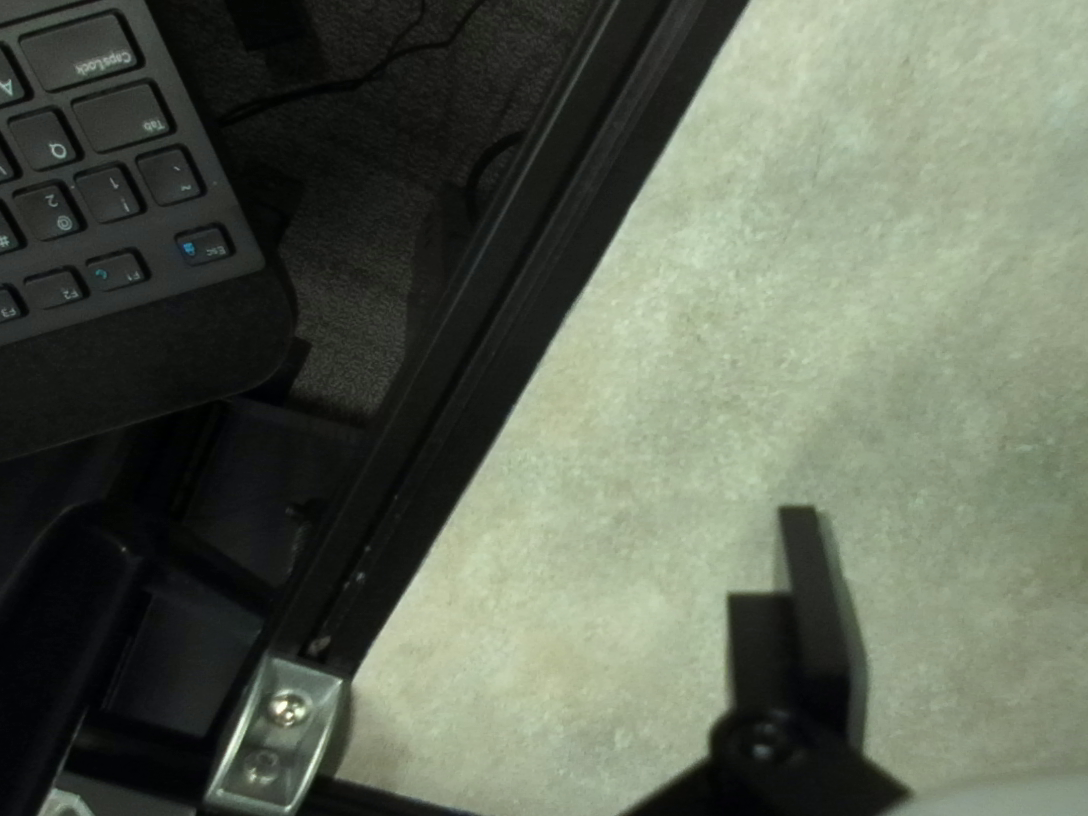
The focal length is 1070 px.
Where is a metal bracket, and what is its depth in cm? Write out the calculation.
Position in the image: (273, 748)
Edges: (233, 727), (320, 759)
Apparent size = sqrt((320 - 233)^2 + (759 - 727)^2) = 93 px
Physical size ≈ 2.0 cm
Distance = focal length * physical size / apparent size = 1070 * 2.0 / 93 = 23.0 cm
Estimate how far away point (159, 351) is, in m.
0.360
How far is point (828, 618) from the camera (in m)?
0.120
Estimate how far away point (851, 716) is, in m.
0.114
